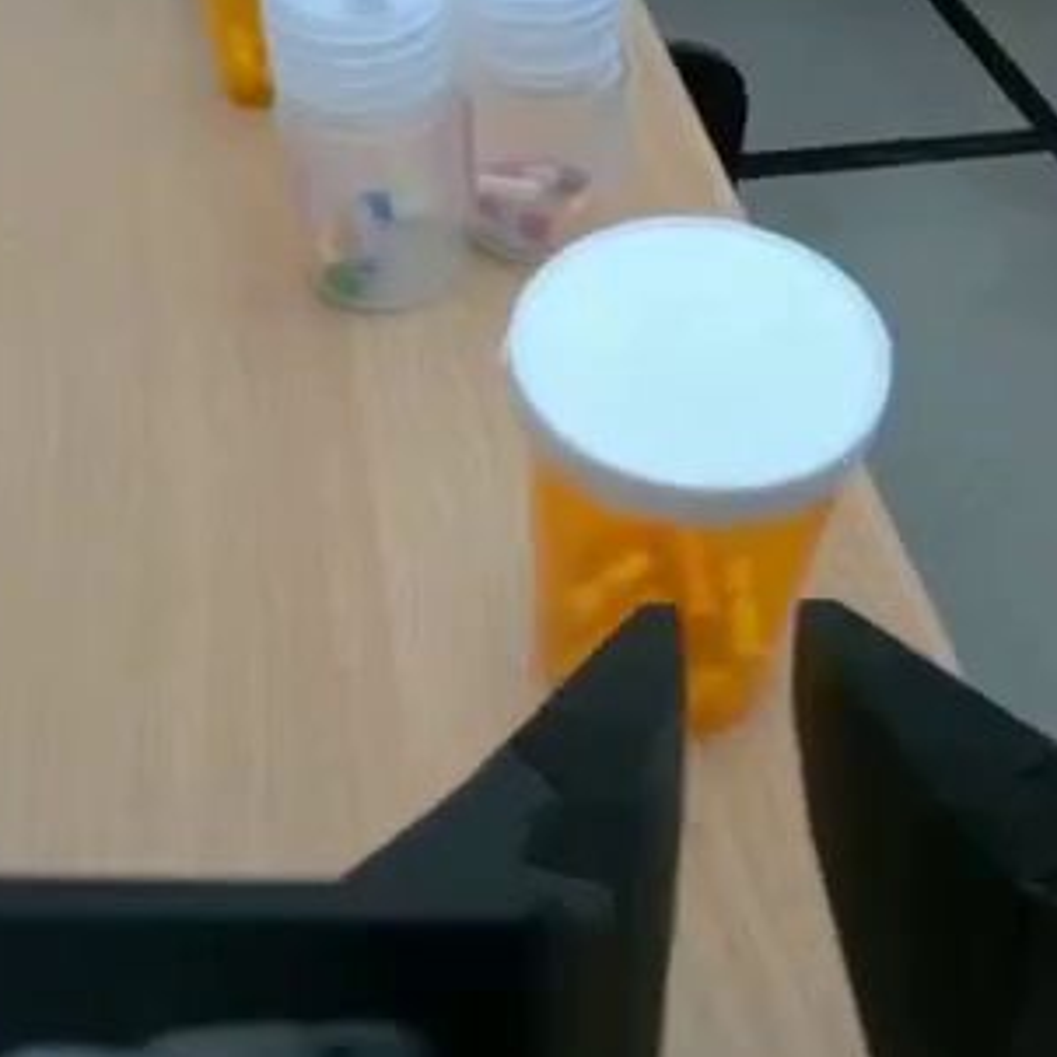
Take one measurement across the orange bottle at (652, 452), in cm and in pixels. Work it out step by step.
Real span: about 3.7 cm
Edges: (515, 401), (823, 517)
Apparent span = sqrt((823 - 515)^2 + (517 - 401)^2) = 329 px
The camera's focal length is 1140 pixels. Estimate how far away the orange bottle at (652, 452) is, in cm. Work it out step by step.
Depth = focal length * real span / apparent span = 1140 * 3.7 / 329 = 12.8 cm
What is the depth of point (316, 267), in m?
0.221
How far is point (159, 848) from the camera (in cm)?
15.5
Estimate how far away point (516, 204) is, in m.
0.226
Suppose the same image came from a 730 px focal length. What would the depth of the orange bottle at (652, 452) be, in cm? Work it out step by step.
Depth = focal length * real span / apparent span = 730 * 3.7 / 329 = 8.2 cm
